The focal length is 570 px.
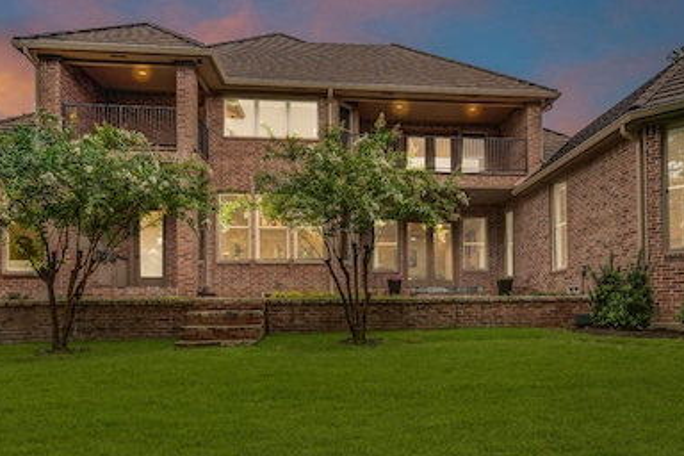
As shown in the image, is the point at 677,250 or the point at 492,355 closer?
the point at 492,355

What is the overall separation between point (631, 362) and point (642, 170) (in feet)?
19.1

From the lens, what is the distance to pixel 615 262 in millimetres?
12293

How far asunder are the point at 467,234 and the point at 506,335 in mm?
9888

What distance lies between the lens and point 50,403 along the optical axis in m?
6.28

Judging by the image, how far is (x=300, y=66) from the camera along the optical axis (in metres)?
19.3

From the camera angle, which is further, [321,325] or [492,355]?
[321,325]

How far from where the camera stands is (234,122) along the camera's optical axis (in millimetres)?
18099

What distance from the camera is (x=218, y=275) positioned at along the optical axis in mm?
17196

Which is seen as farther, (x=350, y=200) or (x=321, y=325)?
(x=321, y=325)

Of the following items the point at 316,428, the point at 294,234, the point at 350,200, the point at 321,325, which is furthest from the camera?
the point at 294,234

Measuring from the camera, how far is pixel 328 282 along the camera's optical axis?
17408 millimetres

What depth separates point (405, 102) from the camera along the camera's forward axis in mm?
19043

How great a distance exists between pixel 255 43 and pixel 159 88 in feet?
15.5

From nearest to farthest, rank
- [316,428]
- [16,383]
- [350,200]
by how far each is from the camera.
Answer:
[316,428] → [16,383] → [350,200]

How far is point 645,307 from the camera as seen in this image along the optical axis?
10859mm

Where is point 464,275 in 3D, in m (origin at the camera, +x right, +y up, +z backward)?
(4.37, -1.69, -19.84)

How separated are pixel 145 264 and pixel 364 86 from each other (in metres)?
8.51

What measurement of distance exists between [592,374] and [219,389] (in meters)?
4.47

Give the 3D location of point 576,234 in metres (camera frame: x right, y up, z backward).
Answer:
(6.19, -0.17, -14.54)

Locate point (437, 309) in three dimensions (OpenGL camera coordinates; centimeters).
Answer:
(213, -181, -1238)

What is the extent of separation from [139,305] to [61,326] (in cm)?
147

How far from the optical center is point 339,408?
5.73 meters
